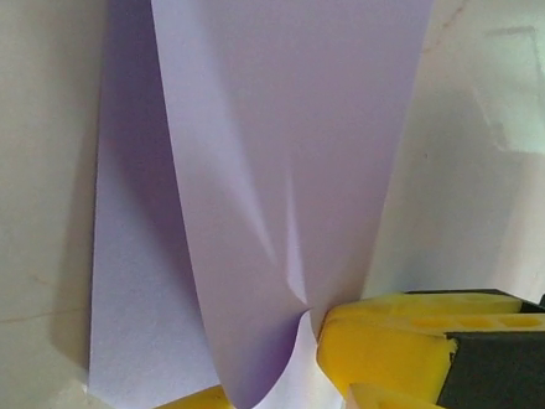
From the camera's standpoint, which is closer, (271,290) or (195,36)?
(195,36)

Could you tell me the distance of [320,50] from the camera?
0.122 meters

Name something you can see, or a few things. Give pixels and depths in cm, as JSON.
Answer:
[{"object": "sheet", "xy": [273, 154], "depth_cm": 11.8}]

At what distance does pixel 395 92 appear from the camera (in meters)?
0.152

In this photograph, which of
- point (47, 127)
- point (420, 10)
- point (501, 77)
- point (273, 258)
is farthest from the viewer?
point (501, 77)

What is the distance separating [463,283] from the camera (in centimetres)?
24.3

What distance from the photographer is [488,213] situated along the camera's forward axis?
0.246 m

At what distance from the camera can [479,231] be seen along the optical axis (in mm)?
243

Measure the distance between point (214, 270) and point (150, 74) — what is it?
0.149ft

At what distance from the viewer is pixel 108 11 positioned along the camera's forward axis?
8.1cm

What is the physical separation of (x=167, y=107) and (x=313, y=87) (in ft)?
0.143

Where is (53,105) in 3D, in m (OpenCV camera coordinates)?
(-0.034, -0.015, 0.078)

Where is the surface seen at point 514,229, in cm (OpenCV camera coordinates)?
(14.6, 1.5, 28.8)

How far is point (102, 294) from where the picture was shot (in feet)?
0.301

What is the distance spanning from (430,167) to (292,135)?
0.082m

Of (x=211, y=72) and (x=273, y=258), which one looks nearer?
(x=211, y=72)

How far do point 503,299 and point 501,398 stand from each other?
0.054 m

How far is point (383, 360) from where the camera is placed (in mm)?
122
